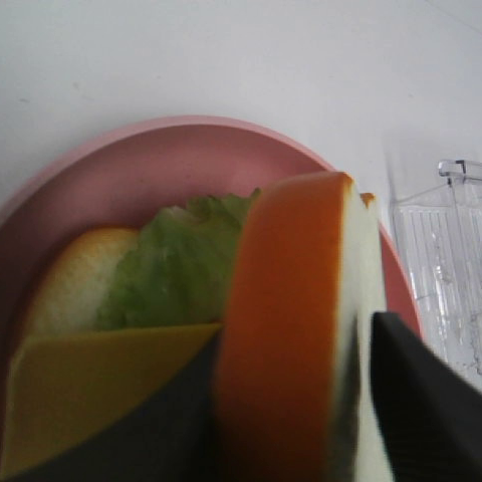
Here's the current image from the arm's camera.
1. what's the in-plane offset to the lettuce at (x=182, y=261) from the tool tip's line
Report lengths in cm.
3.8 left and 0.7 up
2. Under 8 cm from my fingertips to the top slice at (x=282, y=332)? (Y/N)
Y
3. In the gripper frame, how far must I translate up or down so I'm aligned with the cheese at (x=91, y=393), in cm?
1.1 down
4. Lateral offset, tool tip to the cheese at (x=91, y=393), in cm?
5.3 left
